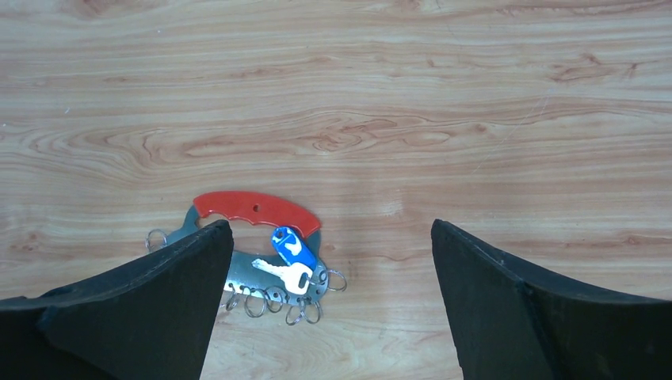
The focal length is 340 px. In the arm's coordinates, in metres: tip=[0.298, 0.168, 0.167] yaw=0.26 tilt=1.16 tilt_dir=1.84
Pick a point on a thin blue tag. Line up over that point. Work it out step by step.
Thin blue tag: at (290, 247)
Going straight down, the gripper lands at: (335, 258)
Offset right in the image ≈ -0.038 m
Offset up in the image ≈ 0.009 m
Image right, in the arm's axes = (cos(yaw), sin(yaw)) = (cos(0.26), sin(0.26)) = (0.966, 0.257)
Image up, in the arm's axes = (-sin(yaw), cos(yaw)) = (-0.257, 0.966)
Move = offset right · image right + offset up · image up = -0.038 · (0.966, 0.257) + 0.009 · (-0.257, 0.966) = (-0.039, -0.001) m
Goal = tip + move = (0.298, 0.168) + (-0.039, -0.001) = (0.259, 0.167) m
Distance to move = √((-0.039)² + (-0.001)²) = 0.039 m
Lined up already (within 0.02 m)? 0.039 ≥ 0.02, so no
